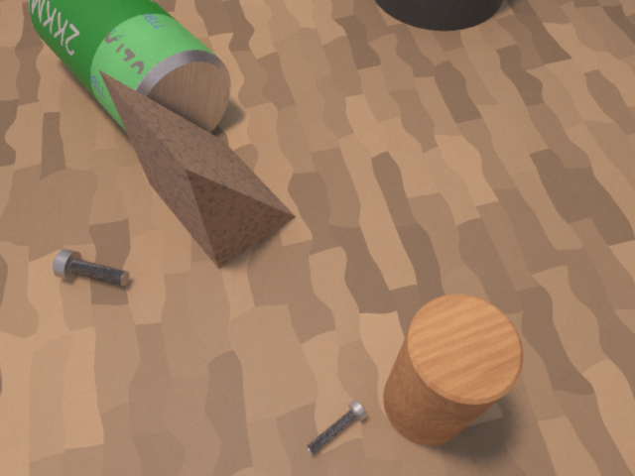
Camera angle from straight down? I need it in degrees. roughly 31 deg
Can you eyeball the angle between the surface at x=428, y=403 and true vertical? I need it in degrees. roughly 0 deg
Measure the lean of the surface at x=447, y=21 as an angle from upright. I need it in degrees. roughly 0 deg
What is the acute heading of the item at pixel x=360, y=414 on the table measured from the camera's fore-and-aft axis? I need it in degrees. roughly 52 deg
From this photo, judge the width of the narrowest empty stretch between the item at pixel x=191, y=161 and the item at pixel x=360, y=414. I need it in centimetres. roughly 9.7 cm
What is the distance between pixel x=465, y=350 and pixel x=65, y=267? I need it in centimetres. roughly 19.9 cm
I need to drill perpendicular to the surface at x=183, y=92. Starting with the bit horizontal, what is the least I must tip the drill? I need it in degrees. roughly 0 deg
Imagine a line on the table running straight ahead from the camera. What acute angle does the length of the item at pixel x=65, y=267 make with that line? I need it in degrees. roughly 76 deg
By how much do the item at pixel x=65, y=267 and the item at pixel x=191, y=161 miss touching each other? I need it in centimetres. roughly 3.8 cm
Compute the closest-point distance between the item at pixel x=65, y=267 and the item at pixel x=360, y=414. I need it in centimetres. roughly 12.1 cm
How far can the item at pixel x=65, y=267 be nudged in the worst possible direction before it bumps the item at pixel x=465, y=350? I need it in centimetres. roughly 13.9 cm
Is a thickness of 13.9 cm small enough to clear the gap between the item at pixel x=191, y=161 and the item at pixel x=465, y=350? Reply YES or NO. NO
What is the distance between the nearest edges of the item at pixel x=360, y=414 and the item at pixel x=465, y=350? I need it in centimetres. roughly 0.9 cm
